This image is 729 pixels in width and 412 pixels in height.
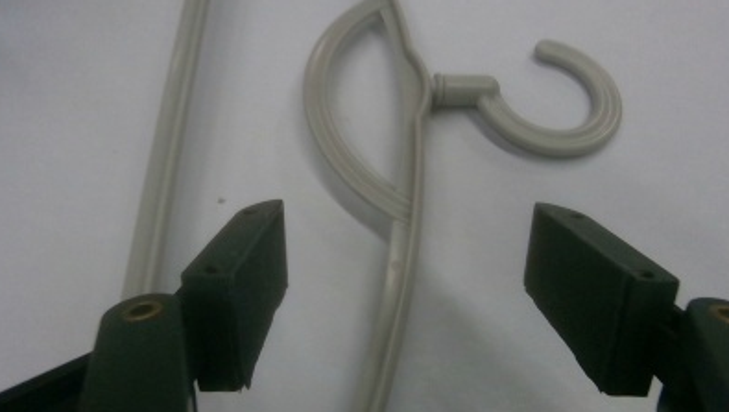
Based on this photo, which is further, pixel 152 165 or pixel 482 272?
pixel 152 165

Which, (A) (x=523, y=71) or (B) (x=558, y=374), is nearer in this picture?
(B) (x=558, y=374)

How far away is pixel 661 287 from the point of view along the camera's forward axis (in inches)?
2.59

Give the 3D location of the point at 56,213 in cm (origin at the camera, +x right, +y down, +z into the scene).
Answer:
(-12.0, 0.3, 15.7)

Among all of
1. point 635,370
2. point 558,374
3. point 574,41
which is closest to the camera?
point 635,370

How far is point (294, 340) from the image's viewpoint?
5.30 inches

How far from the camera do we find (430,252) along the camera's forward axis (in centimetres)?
14.7

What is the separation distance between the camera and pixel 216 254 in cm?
7.3

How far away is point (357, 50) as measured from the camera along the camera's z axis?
19.2 centimetres

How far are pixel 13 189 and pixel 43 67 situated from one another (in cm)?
6.7

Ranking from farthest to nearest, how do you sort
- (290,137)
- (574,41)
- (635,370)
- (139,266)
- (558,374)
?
(574,41)
(290,137)
(139,266)
(558,374)
(635,370)

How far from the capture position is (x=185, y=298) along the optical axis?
0.214 ft

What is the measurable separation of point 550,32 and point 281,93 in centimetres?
13.5

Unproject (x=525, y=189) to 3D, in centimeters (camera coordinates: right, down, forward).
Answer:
(6.3, -0.7, 15.7)

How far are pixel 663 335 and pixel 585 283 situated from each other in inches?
0.57

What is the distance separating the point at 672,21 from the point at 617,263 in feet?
0.64

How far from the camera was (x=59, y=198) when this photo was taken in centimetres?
16.0

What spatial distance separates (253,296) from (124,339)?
0.02 metres

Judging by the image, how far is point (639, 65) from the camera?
0.604 ft

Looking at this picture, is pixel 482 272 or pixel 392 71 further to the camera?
pixel 392 71

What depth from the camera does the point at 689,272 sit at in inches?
5.52

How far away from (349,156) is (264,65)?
70 mm

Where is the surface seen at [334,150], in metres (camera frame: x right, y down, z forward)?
(-0.012, -0.022, 0.158)
